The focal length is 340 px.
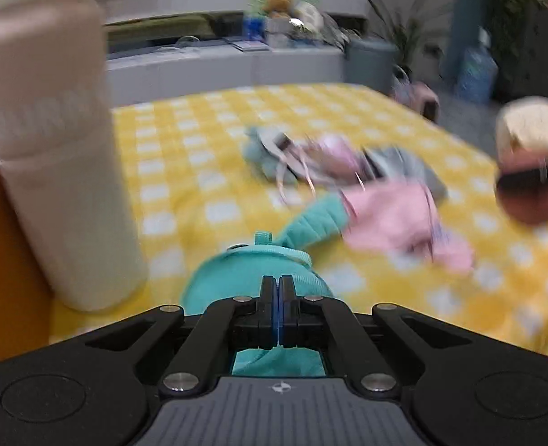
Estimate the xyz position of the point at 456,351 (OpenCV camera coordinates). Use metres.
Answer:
(0.040, 0.029, 0.063)

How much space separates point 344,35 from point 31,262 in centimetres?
177.7

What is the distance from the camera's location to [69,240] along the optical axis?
167 mm

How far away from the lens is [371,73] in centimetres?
139.0

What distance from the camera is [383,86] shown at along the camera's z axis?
1.442m

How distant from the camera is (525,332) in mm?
198

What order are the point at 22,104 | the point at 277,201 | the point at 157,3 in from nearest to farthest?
1. the point at 22,104
2. the point at 277,201
3. the point at 157,3

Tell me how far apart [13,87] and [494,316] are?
330mm

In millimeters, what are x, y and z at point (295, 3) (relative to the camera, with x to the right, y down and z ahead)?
(104, -1098, 1443)

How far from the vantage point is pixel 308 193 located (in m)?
0.329

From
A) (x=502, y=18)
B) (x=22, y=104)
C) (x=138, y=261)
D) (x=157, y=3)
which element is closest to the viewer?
(x=22, y=104)

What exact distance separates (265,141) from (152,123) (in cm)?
22.4

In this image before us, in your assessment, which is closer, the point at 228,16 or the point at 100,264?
the point at 100,264

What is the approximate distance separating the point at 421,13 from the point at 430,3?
0.653ft

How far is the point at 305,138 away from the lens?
0.435m

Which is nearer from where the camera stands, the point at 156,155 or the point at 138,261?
the point at 138,261

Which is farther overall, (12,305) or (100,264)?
(100,264)

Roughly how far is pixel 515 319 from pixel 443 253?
0.087m

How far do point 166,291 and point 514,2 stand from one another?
9.218 feet

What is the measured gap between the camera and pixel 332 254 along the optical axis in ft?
0.871

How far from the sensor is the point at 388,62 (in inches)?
53.48

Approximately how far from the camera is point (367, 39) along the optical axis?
1.384 metres

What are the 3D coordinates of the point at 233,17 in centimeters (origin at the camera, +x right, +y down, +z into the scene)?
(-20.9, -101.9, 145.3)
